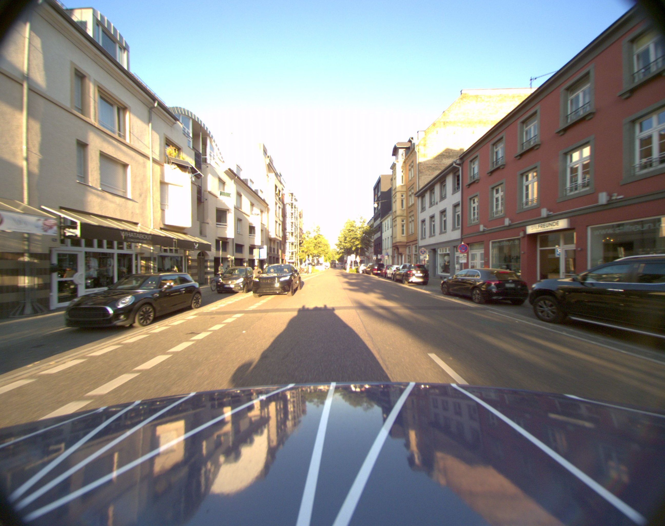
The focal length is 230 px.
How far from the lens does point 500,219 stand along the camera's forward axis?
46.1 feet

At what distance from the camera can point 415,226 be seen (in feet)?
94.1

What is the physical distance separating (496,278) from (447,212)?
1328cm

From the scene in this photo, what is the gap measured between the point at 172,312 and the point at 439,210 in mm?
22156

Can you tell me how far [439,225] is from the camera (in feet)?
72.7

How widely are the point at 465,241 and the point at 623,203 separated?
32.2 ft

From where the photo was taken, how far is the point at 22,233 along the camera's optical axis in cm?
643

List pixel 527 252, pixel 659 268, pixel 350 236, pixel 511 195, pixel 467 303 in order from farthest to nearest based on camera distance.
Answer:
1. pixel 350 236
2. pixel 511 195
3. pixel 527 252
4. pixel 467 303
5. pixel 659 268

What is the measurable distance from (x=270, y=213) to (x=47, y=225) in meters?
30.0

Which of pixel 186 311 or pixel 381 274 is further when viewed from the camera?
pixel 381 274

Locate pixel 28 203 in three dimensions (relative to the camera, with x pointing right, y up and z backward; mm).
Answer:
(-9879, 2015, -7567)

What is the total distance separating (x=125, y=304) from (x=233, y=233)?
15.8 metres

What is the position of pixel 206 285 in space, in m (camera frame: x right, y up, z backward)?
(-10.12, -1.56, -18.61)

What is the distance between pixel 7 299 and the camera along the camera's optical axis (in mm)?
7034

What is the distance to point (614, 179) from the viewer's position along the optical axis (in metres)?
8.36

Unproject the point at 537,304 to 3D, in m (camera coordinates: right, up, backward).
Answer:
(5.76, -1.11, -6.60)

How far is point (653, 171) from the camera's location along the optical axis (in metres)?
7.45

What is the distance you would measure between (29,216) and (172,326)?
6296 mm

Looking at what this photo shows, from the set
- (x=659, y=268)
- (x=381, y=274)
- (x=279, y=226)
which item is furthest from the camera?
(x=279, y=226)

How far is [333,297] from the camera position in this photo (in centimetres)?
1135

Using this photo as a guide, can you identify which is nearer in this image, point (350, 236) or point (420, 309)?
point (420, 309)

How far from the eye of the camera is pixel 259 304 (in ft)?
33.9

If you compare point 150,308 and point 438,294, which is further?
point 438,294
